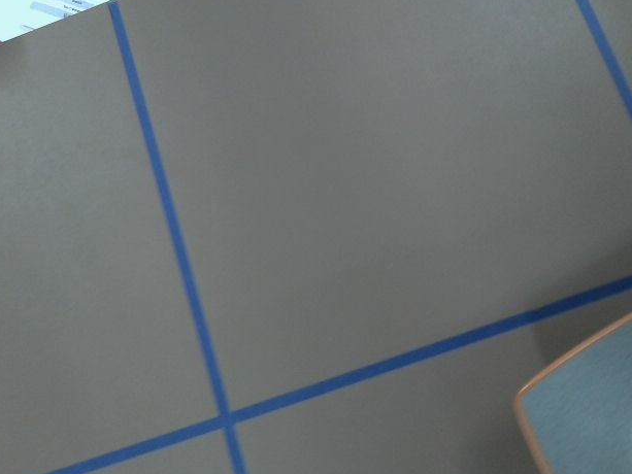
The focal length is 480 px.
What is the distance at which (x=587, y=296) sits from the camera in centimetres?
38.4

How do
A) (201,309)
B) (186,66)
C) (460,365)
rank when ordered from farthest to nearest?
(186,66) → (201,309) → (460,365)

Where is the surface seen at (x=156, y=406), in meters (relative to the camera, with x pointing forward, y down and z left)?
(0.404, 0.143, 0.135)

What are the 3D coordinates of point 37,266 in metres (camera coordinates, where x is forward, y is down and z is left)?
(0.430, 0.026, 0.250)

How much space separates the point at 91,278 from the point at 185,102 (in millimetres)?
179

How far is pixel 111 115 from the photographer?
44.4cm

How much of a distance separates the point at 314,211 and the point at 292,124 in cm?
8.2

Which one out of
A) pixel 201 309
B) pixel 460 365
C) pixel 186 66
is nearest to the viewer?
pixel 460 365

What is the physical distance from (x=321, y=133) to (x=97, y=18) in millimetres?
247

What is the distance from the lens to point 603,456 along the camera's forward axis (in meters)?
0.317

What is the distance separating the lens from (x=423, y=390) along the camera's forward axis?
1.268 ft

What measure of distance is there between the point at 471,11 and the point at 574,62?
99mm

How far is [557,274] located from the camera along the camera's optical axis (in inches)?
15.30

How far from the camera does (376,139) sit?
1.370ft

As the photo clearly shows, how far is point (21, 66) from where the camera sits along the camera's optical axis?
45.9 cm

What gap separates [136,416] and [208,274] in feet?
0.438

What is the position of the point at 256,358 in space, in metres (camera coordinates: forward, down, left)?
(0.402, 0.102, 0.050)

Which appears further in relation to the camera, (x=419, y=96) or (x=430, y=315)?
(x=419, y=96)

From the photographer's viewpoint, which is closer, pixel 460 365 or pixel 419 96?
pixel 460 365

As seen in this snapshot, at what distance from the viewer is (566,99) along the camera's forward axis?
407mm

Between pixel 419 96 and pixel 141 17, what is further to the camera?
pixel 141 17

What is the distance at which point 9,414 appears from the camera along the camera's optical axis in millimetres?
414

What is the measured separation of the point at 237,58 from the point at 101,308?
255 mm
